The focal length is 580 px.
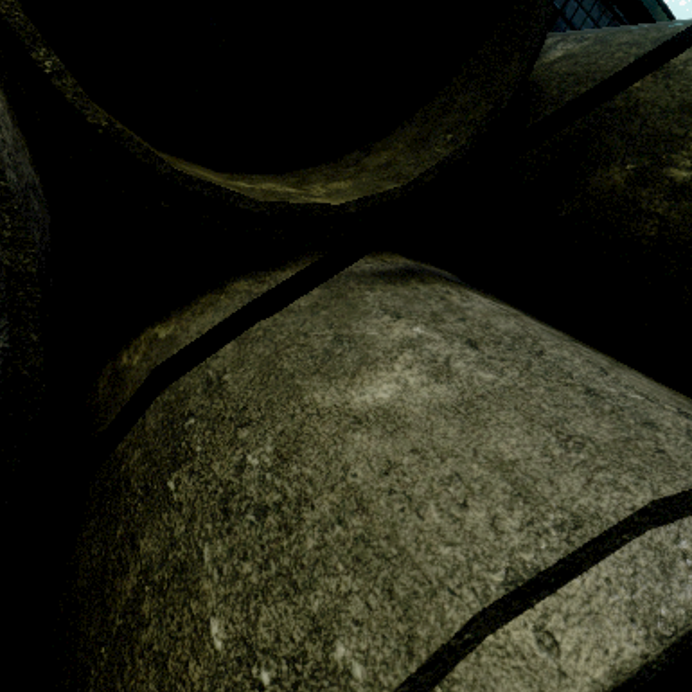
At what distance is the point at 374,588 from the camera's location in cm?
89

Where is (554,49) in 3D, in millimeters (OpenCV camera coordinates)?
(1021, -1456, 2610)

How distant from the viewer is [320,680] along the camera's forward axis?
0.84 metres

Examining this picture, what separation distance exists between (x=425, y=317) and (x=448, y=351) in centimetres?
23

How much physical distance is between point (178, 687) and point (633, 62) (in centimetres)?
233

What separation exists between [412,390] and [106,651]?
0.76 m

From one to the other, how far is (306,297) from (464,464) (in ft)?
3.01

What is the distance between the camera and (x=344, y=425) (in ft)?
3.94

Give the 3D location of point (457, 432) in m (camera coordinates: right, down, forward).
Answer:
(0.21, 0.16, 1.10)

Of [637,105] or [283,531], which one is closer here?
[283,531]

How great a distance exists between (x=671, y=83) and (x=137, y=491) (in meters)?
2.11

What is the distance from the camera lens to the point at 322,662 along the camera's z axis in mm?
855

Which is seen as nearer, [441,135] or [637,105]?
[637,105]

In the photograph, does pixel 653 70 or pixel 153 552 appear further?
pixel 653 70

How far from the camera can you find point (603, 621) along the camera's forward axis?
822 mm

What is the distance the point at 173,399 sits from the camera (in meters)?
1.62

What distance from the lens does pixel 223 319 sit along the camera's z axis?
72.8 inches

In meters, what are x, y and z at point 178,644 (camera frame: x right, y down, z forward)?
(-0.27, 0.49, 1.05)

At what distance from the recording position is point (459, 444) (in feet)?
3.52

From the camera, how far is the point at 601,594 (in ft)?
2.76

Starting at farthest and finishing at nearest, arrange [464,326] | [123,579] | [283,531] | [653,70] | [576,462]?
[653,70] → [464,326] → [123,579] → [283,531] → [576,462]

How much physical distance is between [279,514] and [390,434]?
25cm

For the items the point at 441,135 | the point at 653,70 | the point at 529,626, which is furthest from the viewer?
the point at 441,135
